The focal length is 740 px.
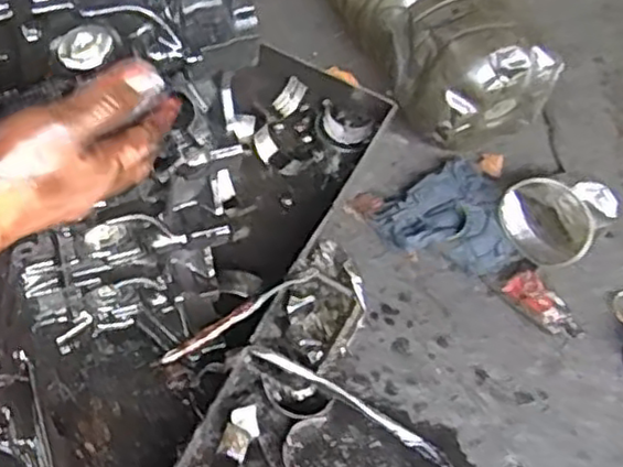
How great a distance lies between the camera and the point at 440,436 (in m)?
0.761

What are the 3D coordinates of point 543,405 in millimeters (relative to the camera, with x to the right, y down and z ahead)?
(221, 171, 805)

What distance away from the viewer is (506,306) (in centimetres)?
85.5

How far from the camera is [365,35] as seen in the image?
949 mm

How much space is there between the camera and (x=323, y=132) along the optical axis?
0.918 meters

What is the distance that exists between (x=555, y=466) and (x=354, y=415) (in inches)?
7.62

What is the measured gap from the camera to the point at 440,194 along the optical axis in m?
0.897

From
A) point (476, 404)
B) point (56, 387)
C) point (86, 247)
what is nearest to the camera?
point (86, 247)

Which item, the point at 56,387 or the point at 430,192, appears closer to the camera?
the point at 56,387

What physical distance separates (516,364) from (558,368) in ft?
0.136

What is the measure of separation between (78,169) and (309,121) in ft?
1.941

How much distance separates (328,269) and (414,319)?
0.358 ft

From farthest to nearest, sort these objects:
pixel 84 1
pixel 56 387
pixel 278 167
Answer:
1. pixel 278 167
2. pixel 56 387
3. pixel 84 1

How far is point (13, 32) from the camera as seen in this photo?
0.380 meters

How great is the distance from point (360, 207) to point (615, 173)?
0.330 meters

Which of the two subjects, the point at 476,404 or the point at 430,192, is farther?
the point at 430,192

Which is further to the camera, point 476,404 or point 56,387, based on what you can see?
point 476,404

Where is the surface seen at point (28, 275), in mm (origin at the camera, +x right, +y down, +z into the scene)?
(-242, 37, 599)

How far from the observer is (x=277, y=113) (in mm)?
933

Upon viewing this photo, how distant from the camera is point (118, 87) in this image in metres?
0.364

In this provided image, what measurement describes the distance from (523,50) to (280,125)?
0.907 feet

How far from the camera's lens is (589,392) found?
0.822 metres

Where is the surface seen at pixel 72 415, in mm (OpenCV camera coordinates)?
(-225, 173, 671)
